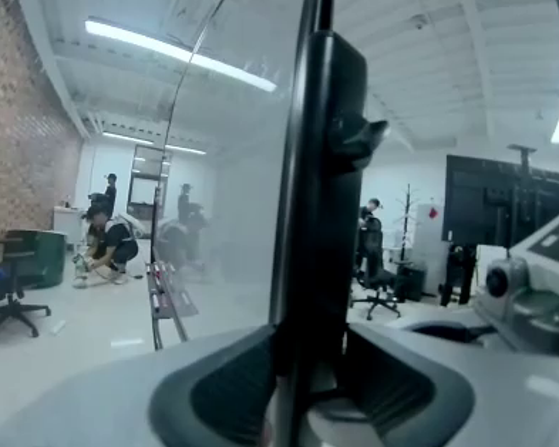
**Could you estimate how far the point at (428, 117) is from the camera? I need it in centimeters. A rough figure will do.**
241 cm.

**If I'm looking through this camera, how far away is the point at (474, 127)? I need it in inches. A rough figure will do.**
87 in.

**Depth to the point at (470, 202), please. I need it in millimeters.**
1173 mm.

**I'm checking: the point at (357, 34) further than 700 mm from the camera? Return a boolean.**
True

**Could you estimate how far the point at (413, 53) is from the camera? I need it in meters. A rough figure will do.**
1.44 m.

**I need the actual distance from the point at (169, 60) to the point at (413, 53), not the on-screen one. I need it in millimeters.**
2600 mm.

